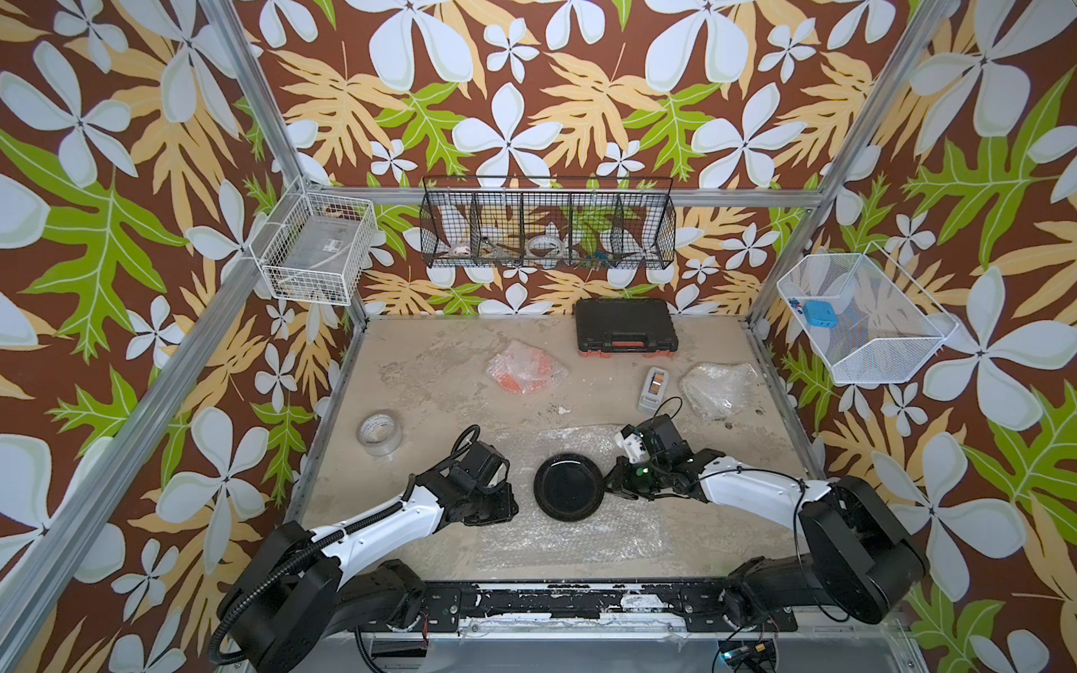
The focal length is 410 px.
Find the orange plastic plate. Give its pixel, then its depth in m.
(525, 372), 1.038 m
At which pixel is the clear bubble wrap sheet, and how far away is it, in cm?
(520, 367), 105.3 cm
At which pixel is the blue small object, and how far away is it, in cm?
(818, 313), 87.2 cm
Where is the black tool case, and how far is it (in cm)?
(605, 326), 117.6 cm
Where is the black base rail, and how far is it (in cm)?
(496, 606), 76.4 cm
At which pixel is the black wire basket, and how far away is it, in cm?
(475, 222), 98.1 cm
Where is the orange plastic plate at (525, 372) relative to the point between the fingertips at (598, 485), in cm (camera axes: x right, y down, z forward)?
-15.8, -23.6, 16.8
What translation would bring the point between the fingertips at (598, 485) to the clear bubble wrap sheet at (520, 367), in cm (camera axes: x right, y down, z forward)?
-17.1, -24.7, 18.3
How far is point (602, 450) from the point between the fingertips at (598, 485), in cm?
9.9
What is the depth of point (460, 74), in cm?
77.4
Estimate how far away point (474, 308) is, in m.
1.246
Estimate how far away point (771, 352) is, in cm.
119.3
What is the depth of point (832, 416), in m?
0.944
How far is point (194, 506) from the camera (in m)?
0.669
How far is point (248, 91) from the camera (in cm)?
76.9
